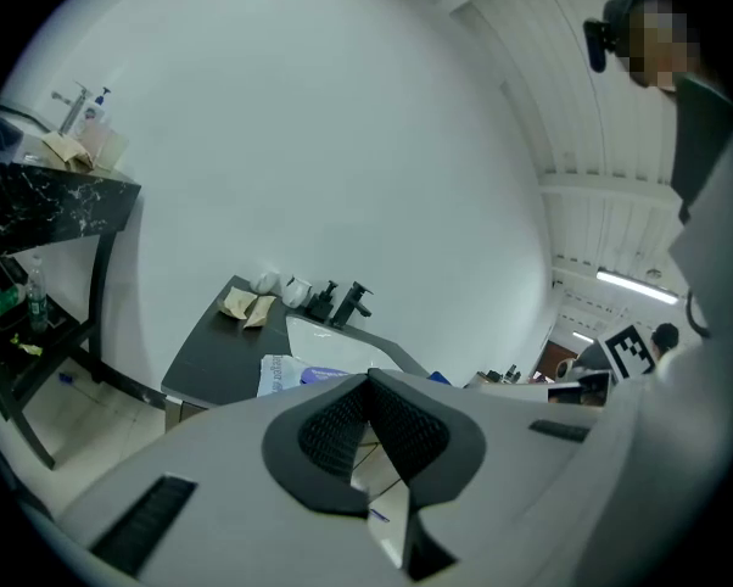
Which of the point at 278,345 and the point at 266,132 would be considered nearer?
the point at 278,345

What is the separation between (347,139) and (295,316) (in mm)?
623

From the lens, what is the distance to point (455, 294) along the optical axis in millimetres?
1037

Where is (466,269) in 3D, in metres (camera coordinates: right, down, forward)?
(0.601, -0.138, 1.016)

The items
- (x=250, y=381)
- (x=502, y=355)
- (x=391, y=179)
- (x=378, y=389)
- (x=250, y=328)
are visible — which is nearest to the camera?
(x=378, y=389)

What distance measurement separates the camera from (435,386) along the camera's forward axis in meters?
0.083

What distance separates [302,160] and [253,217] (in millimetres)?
236

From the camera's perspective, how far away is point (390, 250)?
0.737 metres

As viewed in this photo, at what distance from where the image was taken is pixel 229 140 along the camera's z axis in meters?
0.354

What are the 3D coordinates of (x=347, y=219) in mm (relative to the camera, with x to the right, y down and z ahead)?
(-66, -260, 614)

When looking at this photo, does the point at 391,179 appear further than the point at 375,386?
Yes

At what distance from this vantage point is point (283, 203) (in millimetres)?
501

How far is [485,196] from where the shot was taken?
0.908 metres

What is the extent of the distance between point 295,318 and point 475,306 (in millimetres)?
1187

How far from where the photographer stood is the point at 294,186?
0.497 meters

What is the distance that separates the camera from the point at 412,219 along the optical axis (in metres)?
0.737

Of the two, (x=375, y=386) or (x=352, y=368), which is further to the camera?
(x=352, y=368)

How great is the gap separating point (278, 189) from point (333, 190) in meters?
0.178

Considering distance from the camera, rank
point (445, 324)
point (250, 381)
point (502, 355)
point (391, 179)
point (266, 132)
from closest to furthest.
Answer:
1. point (250, 381)
2. point (266, 132)
3. point (391, 179)
4. point (445, 324)
5. point (502, 355)

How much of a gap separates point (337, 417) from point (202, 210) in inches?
24.81

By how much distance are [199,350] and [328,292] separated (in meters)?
0.454

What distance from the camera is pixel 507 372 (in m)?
2.242

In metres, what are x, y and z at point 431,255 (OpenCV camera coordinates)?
(0.316, -0.184, 0.850)
